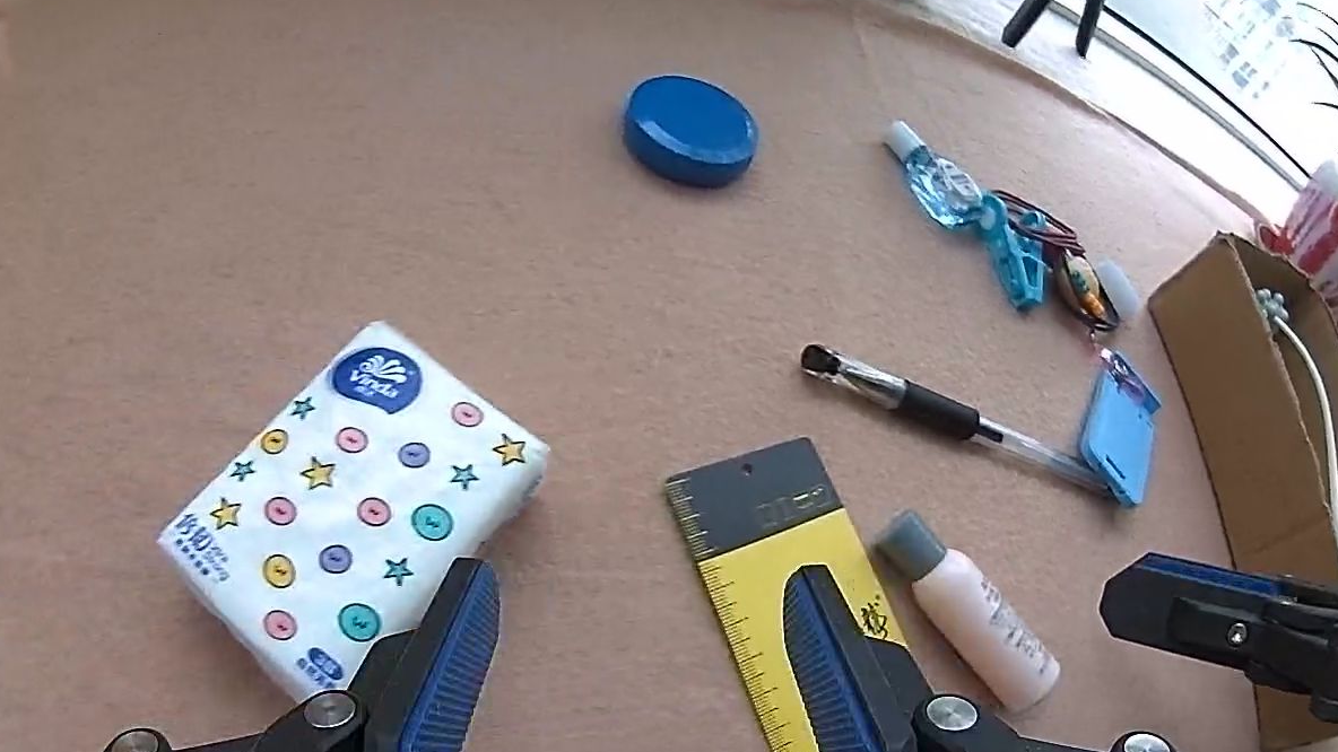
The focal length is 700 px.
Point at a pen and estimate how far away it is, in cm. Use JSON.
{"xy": [943, 412], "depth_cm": 21.3}
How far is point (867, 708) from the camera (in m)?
0.074
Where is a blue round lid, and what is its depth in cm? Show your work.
Location: (689, 131)
Endpoints: (624, 110), (755, 154)
Size in the image = sqrt((755 - 624)^2 + (154 - 110)^2) = 138 px
Real size: about 4.9 cm
Depth = focal length * real size / size in the image = 700 * 4.9 / 138 = 24.9 cm
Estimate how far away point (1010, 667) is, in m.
0.167
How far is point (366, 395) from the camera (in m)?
0.142
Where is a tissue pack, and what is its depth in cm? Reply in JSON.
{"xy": [353, 505], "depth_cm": 13.0}
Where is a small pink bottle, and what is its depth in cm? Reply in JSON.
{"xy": [966, 609], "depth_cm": 17.3}
